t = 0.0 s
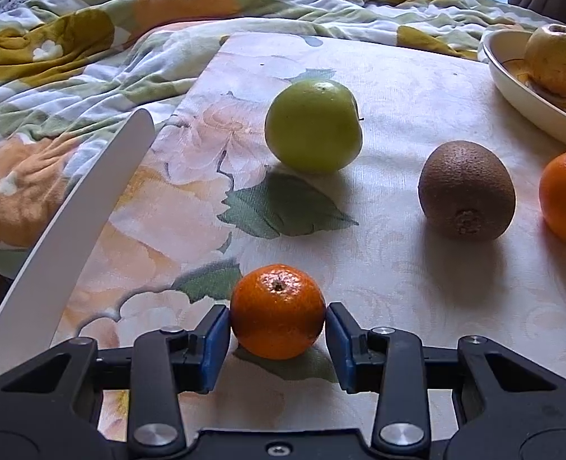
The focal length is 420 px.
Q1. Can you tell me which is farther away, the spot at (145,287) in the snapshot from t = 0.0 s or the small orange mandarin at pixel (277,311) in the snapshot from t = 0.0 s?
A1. the spot at (145,287) in the snapshot from t = 0.0 s

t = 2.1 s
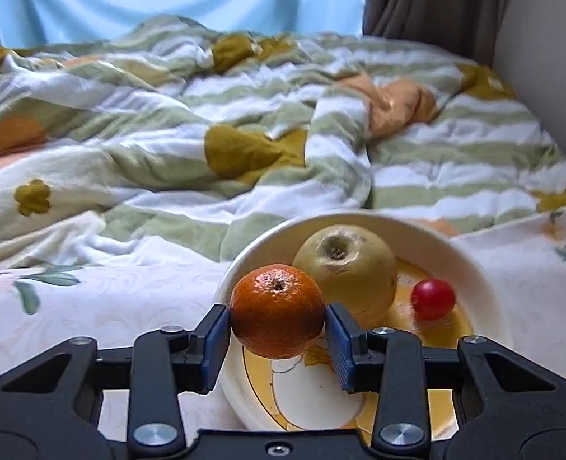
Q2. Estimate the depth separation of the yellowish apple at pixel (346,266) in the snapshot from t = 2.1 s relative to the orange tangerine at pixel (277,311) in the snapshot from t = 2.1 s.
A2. 11.0 centimetres

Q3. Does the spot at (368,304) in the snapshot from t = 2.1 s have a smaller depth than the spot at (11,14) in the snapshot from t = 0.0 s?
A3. yes

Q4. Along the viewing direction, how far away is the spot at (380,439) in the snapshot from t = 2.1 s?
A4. 6.2 centimetres

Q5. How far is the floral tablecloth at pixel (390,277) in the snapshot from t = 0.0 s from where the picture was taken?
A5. 19.0 centimetres

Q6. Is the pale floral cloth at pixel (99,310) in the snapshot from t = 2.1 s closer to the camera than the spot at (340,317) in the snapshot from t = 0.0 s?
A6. no

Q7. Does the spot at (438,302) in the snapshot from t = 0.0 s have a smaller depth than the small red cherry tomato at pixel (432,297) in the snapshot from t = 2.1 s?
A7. yes

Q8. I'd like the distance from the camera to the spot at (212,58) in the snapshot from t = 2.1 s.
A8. 95.7 centimetres

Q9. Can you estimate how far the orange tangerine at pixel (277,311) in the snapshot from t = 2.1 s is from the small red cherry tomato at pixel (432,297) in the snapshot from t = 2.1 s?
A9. 17.5 centimetres

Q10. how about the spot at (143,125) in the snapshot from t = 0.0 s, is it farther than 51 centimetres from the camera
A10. no

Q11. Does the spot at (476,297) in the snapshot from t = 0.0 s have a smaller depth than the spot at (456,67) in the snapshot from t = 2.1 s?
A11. yes

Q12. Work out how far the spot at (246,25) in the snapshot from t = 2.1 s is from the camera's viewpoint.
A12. 130.6 centimetres

